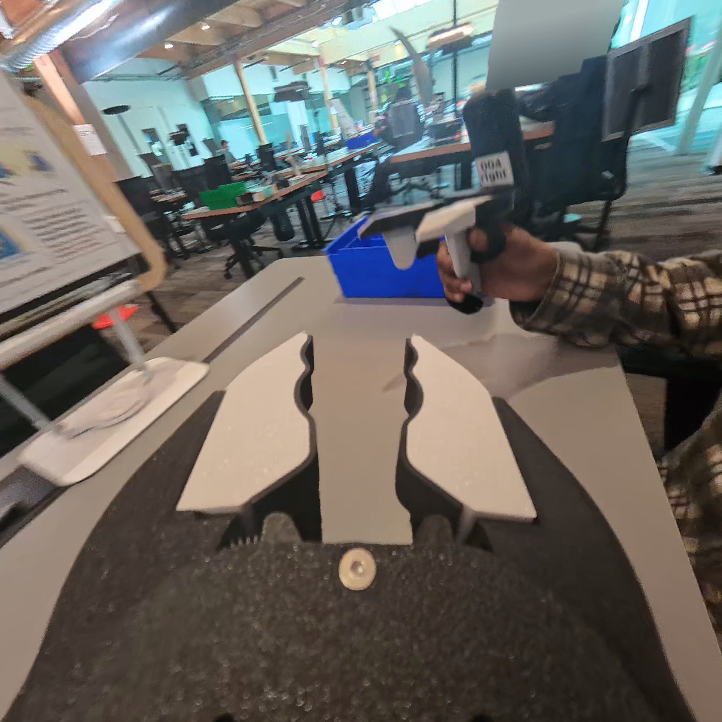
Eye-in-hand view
Prompt: Which is closer to the camera if you compare the spot at 606,207 and the spot at 470,194?
Response: The spot at 470,194 is the nearer one.

Prompt: Which one's further back, the spot at 592,659 or the spot at 215,190?
Response: The spot at 215,190 lies farther out.

Prompt: What's the distance from my viewpoint to the spot at 254,340?
Response: That's 554 millimetres.

Prompt: Does the spot at 13,169 appear closer to the camera than the spot at 615,511 in this picture? Yes or no?
Response: no

Prompt: Estimate the real-world distance between the spot at 470,194 and the spot at 254,340.
Response: It comes to 417 millimetres.

